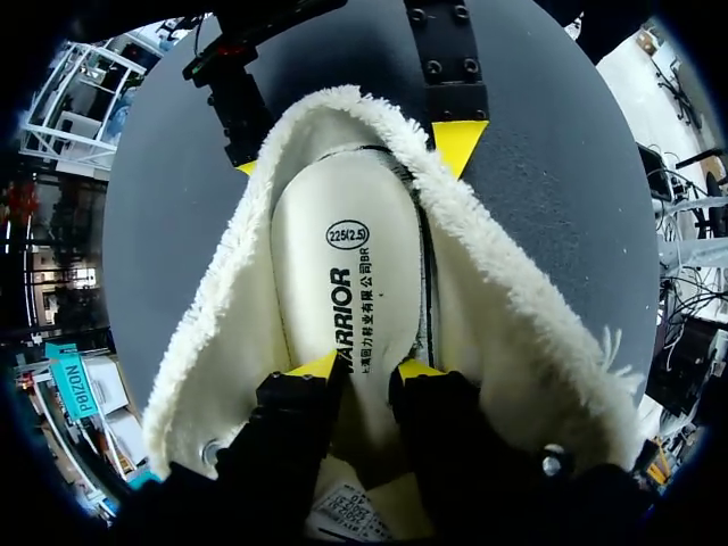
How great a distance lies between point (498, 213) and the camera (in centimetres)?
10.2

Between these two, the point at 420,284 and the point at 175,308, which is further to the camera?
the point at 175,308

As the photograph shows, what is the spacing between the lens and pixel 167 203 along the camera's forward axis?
0.16 meters

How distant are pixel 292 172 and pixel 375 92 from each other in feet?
0.24

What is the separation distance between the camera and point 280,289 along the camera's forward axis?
0.10 meters

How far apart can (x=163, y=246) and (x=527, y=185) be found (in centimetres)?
27.2

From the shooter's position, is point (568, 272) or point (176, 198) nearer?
point (568, 272)

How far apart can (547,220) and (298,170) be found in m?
0.12

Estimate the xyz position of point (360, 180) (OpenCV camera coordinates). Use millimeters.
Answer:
(-2, -33, 87)

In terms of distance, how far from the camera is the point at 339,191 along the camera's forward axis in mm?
88

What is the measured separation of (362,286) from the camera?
0.09 meters

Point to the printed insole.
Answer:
[347,273]

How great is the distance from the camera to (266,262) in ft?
0.30

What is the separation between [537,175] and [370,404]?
137 mm

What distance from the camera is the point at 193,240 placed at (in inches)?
5.76

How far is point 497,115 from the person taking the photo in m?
0.10

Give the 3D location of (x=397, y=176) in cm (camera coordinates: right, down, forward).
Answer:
(1.2, -3.4, 8.5)
